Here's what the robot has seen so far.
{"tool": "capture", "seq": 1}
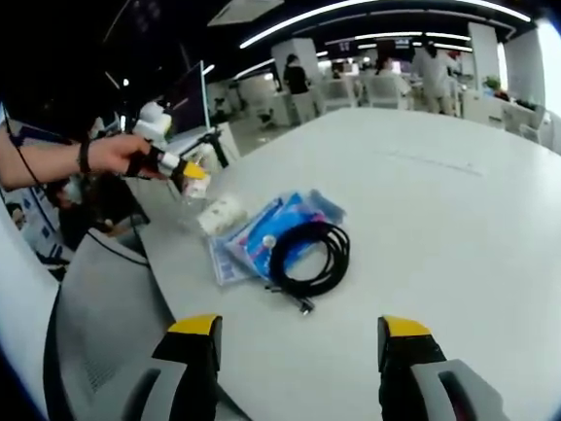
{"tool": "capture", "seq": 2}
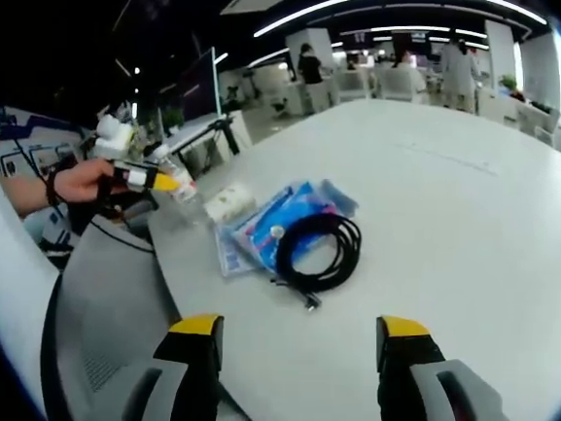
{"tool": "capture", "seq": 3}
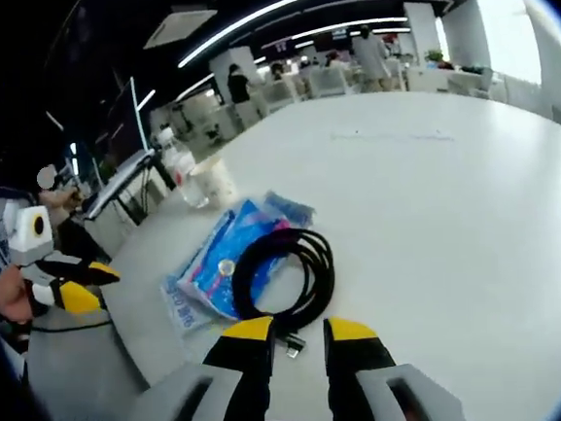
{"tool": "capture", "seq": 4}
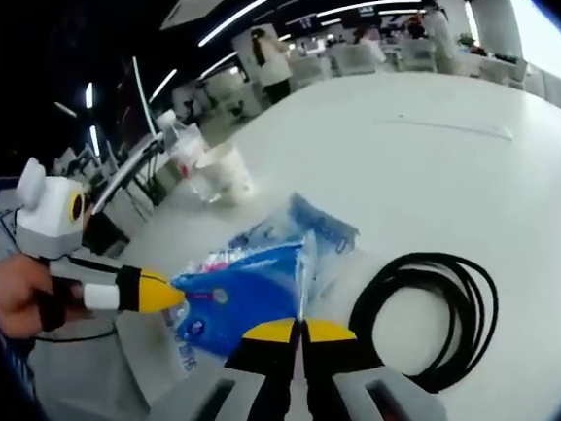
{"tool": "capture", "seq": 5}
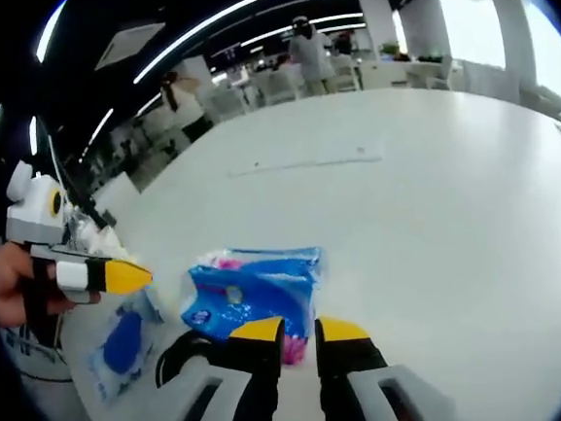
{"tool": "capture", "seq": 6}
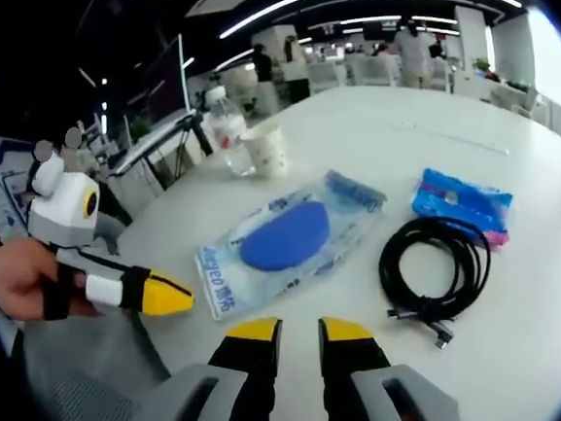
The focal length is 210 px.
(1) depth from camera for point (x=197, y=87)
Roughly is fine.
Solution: That's 3699 mm.
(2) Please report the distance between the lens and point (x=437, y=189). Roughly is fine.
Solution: Maybe 190 mm.
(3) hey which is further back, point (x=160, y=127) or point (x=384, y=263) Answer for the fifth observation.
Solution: Point (x=160, y=127), by depth.
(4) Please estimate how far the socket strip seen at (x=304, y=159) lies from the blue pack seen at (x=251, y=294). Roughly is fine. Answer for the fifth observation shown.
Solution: approx 256 mm
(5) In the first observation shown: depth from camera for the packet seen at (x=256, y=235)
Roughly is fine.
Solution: 292 mm, roughly.
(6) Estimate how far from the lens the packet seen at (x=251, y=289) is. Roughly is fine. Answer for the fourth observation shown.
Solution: Somewhere near 135 mm.
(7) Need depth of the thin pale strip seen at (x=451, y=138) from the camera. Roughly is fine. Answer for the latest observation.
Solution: It's about 297 mm away.
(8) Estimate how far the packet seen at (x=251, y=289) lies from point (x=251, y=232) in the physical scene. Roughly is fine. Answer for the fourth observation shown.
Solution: It's about 107 mm.
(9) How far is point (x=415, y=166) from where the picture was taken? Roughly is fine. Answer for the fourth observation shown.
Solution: Depth: 217 mm.
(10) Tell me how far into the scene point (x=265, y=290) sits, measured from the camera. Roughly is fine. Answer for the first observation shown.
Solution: Its depth is about 253 mm.
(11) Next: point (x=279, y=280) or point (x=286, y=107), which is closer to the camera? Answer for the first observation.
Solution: Point (x=279, y=280) is nearer the lens.
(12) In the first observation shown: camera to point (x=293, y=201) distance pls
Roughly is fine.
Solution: That's 322 mm.
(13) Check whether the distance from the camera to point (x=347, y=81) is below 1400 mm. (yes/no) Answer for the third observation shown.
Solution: no
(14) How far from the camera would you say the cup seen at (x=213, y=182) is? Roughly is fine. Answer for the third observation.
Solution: Maybe 341 mm.
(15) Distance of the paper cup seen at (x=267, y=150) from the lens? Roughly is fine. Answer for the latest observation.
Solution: The camera is 310 mm from the paper cup seen at (x=267, y=150).
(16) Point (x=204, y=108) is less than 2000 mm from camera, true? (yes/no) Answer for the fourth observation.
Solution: no
